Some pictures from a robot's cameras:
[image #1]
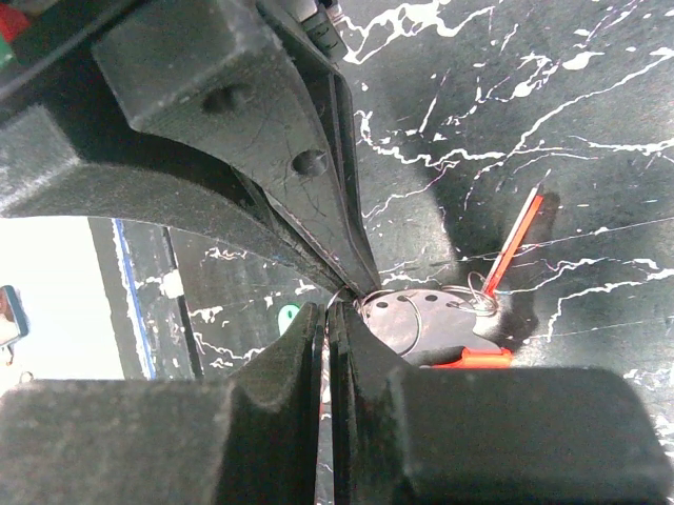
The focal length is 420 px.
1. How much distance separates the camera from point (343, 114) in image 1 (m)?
Depth: 0.131 m.
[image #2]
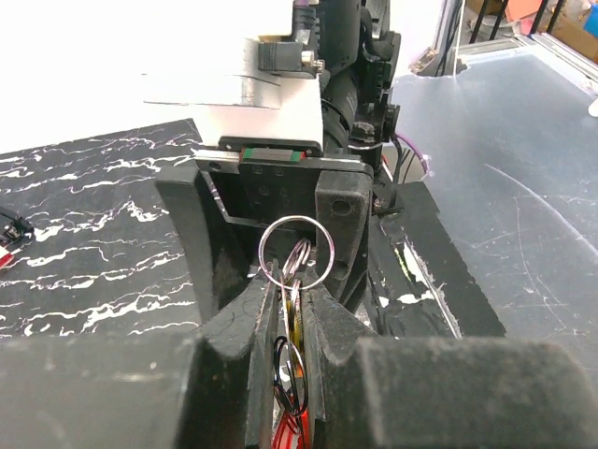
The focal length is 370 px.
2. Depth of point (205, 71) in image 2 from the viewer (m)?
0.116 m from the camera.
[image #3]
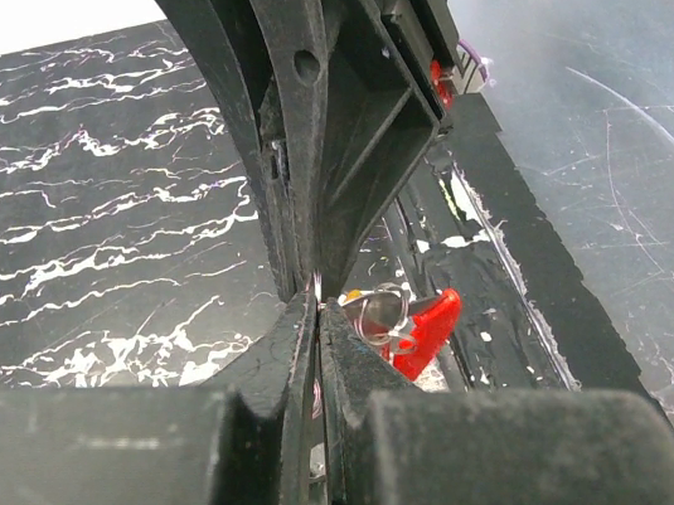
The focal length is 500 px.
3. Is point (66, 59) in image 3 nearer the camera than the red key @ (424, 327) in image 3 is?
no
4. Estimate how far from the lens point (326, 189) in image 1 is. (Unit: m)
Close to 0.103 m.
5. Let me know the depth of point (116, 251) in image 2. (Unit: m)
Depth: 0.503 m.
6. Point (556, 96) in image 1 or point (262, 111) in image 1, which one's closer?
The closer one is point (262, 111) in image 1.
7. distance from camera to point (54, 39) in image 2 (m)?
The camera is 0.600 m from point (54, 39) in image 2.
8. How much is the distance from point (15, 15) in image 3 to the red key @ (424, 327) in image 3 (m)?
Around 0.754 m, point to point.
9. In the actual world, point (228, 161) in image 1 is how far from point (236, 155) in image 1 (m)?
0.002 m
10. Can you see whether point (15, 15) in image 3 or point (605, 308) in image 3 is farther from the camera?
Farther: point (15, 15) in image 3
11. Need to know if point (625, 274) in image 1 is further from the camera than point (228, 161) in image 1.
yes
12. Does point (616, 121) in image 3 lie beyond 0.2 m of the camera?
yes
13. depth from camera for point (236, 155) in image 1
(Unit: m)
Roughly 0.077 m.
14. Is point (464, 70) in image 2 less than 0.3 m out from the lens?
no
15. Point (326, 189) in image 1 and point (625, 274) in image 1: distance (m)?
Close to 0.138 m.
